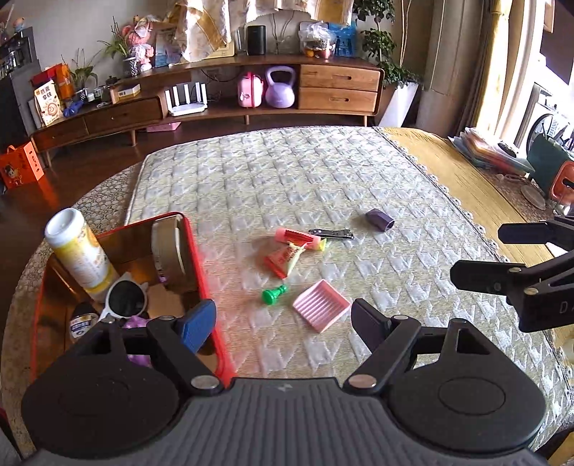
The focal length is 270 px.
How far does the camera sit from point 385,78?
1342mm

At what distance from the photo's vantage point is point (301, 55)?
1.416 metres

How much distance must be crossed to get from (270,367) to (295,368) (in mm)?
22

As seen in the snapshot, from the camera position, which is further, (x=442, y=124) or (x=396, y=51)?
(x=442, y=124)

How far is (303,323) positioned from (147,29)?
1.902 meters

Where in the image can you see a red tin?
[197,258]

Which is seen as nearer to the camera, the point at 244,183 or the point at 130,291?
the point at 130,291

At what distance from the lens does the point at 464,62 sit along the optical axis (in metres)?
1.127

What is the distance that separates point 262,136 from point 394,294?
1.302 feet

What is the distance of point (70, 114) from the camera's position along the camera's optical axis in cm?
126.0

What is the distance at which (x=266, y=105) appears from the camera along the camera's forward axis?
1.499 metres

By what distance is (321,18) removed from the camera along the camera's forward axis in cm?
123.2

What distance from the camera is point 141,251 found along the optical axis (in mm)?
281

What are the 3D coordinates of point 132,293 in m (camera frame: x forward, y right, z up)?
(0.244, -0.158, -0.057)

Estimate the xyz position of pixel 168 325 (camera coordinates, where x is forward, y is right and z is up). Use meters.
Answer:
(0.094, -0.045, -0.034)

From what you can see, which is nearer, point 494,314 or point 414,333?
point 414,333

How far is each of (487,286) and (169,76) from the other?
1.804 metres

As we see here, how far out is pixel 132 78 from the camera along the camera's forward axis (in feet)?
4.048
